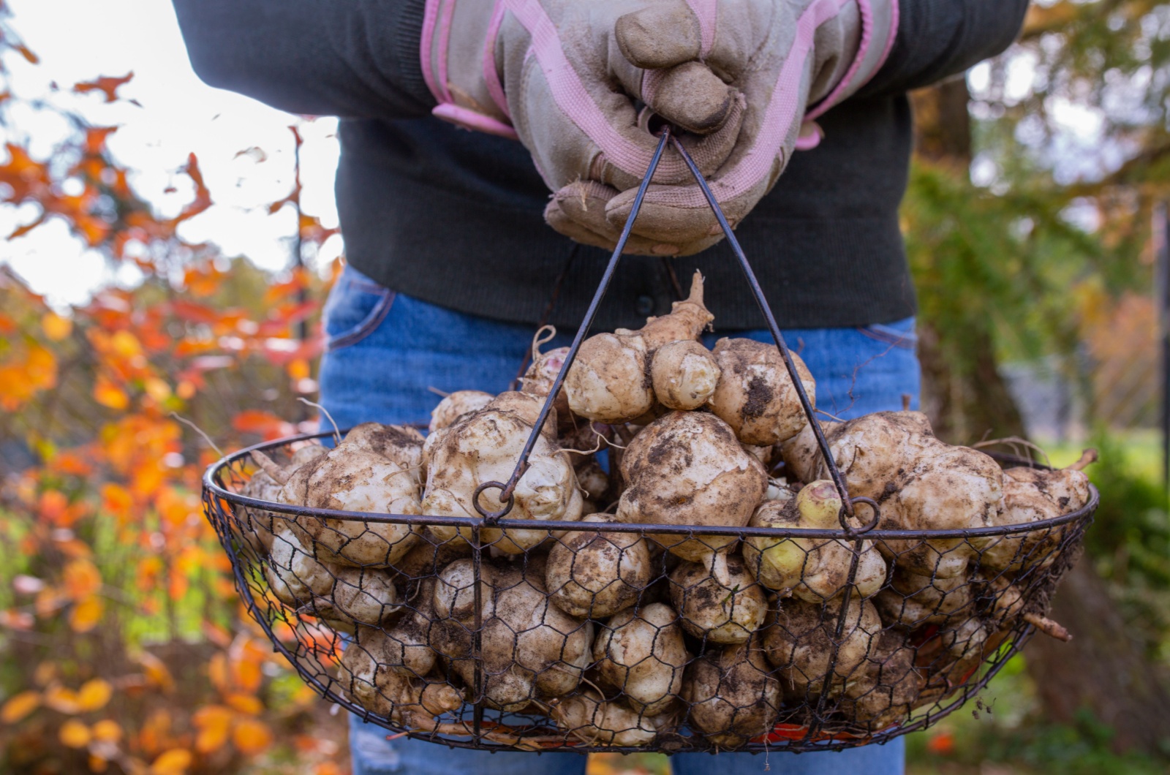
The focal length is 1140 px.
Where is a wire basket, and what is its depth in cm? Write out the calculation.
Pixel: (646, 622)
Edges: (246, 601), (1053, 629)
Size in the image = sqrt((1053 - 246)^2 + (629 - 601)^2) = 807 px
True size: about 44.1 cm
Distance from the camera = focal length * true size / size in the image = 1140 * 44.1 / 807 = 62.3 cm
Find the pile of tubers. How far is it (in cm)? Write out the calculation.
Pixel: (672, 577)
Edges: (239, 548), (1064, 554)
Size in the image = sqrt((1064 - 239)^2 + (554 - 548)^2) = 825 px
True size: about 45.4 cm
Distance from the camera = focal length * true size / size in the image = 1140 * 45.4 / 825 = 62.7 cm
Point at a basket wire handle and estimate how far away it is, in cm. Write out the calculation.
Pixel: (573, 349)
Edges: (489, 521), (668, 128)
Size in the image = sqrt((668 - 489)^2 + (521 - 128)^2) = 432 px
True size: about 20.6 cm
Distance from the camera = focal length * true size / size in the image = 1140 * 20.6 / 432 = 54.4 cm
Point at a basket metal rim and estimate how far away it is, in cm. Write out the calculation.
Pixel: (645, 529)
Edges: (202, 480), (1087, 515)
Size in the image = sqrt((1087 - 202)^2 + (515 - 480)^2) = 886 px
True size: about 44.3 cm
Distance from the camera = focal length * true size / size in the image = 1140 * 44.3 / 886 = 57.0 cm
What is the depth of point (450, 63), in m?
0.720
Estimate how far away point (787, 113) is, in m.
0.639
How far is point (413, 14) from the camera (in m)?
0.721
